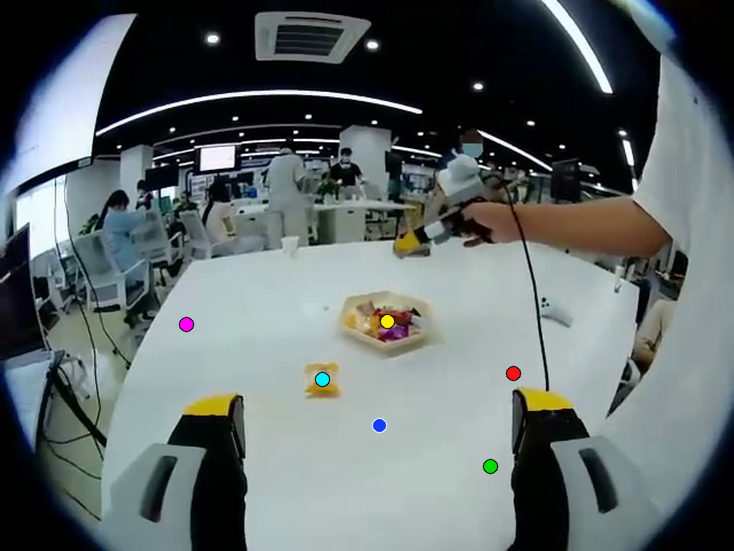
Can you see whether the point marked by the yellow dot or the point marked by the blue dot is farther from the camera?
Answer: point marked by the yellow dot
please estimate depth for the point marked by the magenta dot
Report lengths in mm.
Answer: 462
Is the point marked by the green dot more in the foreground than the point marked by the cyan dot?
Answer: yes
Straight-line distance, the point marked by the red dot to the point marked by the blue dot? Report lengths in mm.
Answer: 274
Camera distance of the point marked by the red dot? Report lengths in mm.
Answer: 385
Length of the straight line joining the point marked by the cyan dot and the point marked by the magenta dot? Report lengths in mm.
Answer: 401
